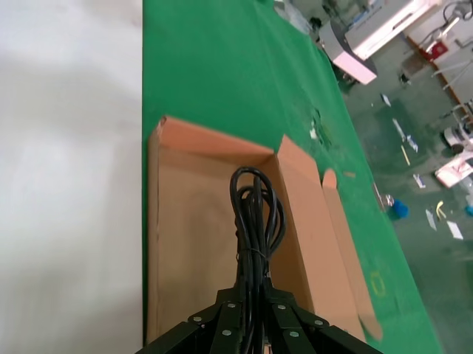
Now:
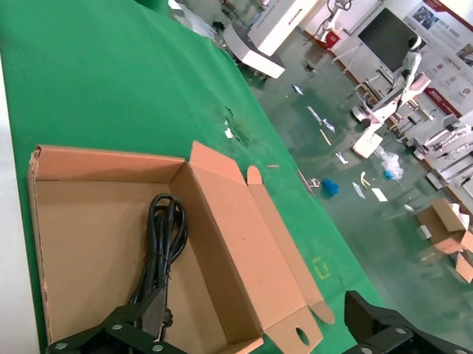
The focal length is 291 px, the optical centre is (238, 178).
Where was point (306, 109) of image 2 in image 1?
[390, 122]
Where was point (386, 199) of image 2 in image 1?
[461, 237]
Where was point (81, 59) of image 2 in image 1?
[199, 45]
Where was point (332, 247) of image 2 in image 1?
[393, 267]
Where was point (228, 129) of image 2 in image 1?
[313, 129]
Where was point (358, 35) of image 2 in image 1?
[472, 49]
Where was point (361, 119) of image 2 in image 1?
[452, 144]
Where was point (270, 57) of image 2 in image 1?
[363, 61]
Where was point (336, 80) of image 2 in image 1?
[432, 96]
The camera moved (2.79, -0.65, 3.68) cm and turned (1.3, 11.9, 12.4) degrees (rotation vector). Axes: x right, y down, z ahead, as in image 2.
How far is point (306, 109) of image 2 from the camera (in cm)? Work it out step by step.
In image 1: (390, 122)
Lens distortion: small
Without the rotation = (390, 122) rotated by (-1.3, -11.9, -12.4) degrees = (306, 110)
Shift in y = 110 - 109 = 1 px, too small to triangulate
Estimated depth: about 376.3 cm
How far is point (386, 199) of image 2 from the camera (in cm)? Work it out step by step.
In image 1: (461, 237)
Lens distortion: small
Without the rotation = (461, 237) rotated by (-1.3, -11.9, -12.4) degrees = (385, 199)
Shift in x = 385 - 386 = -1 px, too small to triangulate
Estimated depth: about 356.8 cm
